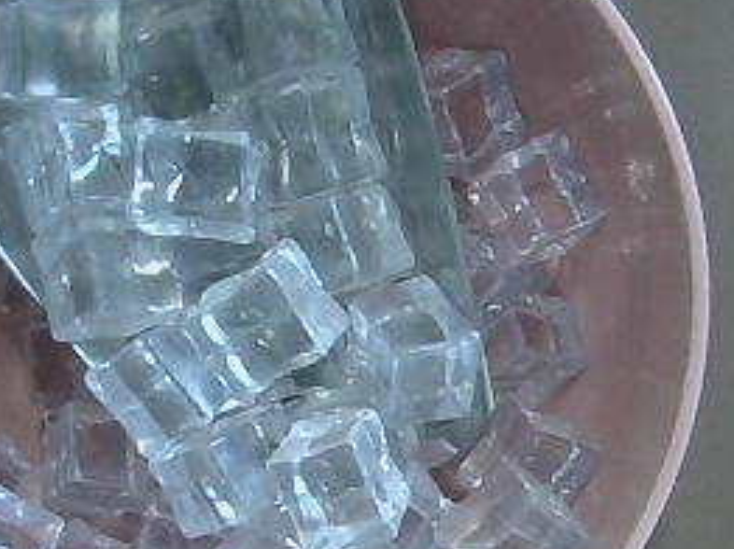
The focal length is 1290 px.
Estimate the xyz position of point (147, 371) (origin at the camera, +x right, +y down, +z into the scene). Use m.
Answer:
(-0.046, 0.020, 0.270)

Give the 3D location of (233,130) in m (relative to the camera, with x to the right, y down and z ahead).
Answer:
(-0.028, -0.030, 0.273)

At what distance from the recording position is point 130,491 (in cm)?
29.6

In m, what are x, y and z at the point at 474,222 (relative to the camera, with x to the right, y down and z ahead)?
(0.026, -0.012, 0.311)

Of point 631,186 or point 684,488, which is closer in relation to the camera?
point 631,186

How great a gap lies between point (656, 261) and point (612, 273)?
2.5 centimetres

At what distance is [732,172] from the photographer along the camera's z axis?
1.190ft

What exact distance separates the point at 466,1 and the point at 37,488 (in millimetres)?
151

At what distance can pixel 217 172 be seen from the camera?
10.70 inches

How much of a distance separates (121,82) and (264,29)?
0.032 meters

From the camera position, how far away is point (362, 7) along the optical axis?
26.6cm

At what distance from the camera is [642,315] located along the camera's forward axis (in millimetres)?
287

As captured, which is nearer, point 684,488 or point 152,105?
point 152,105

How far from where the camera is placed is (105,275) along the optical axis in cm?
27.1

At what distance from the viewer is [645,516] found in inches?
10.02

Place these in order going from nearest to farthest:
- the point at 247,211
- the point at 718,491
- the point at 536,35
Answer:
1. the point at 247,211
2. the point at 536,35
3. the point at 718,491

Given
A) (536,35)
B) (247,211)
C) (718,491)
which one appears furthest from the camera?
(718,491)

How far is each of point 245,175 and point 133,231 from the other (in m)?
0.026

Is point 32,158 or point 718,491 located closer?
point 32,158

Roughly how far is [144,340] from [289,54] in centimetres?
6.6

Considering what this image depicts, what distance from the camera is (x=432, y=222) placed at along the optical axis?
0.878ft

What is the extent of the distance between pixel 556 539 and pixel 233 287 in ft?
0.286

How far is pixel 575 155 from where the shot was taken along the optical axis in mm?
307
